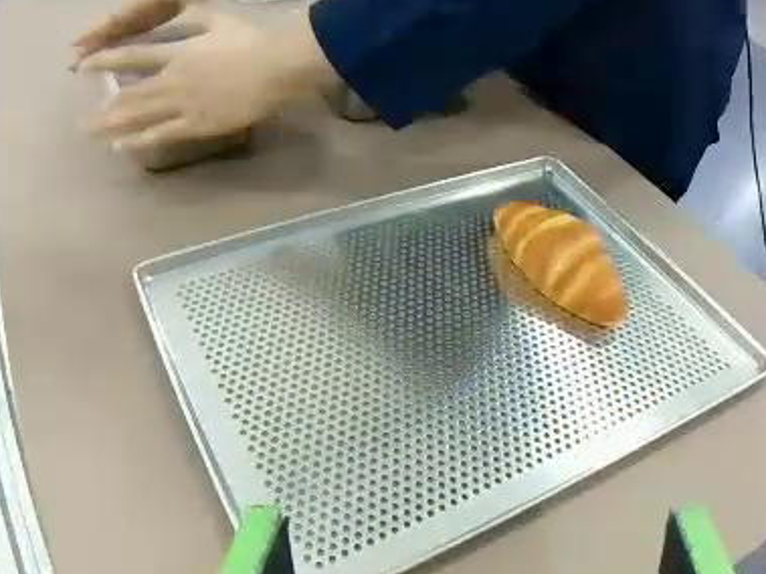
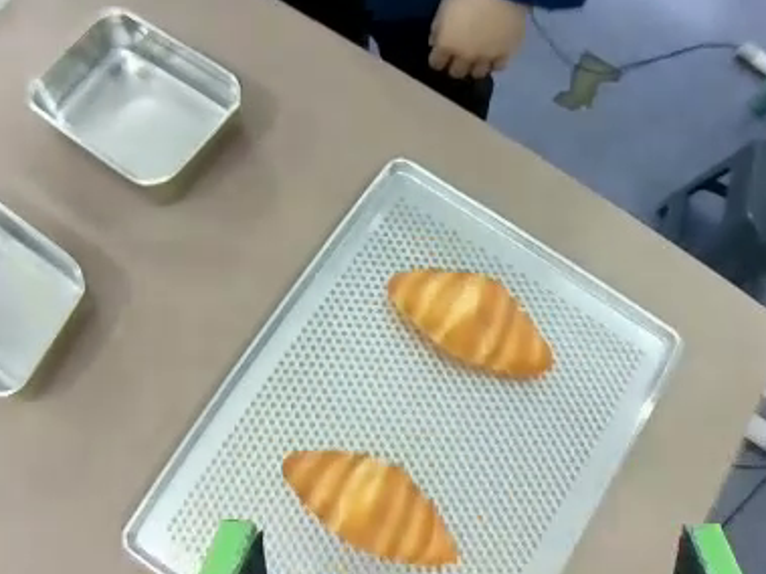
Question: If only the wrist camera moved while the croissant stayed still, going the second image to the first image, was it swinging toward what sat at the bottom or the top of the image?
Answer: the bottom

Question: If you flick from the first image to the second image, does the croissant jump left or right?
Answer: left

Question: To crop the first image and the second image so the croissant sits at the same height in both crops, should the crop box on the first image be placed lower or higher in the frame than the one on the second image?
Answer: higher

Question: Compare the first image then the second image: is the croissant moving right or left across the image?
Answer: left

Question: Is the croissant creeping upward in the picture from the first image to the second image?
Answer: no

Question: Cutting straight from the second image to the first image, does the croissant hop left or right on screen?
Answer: right

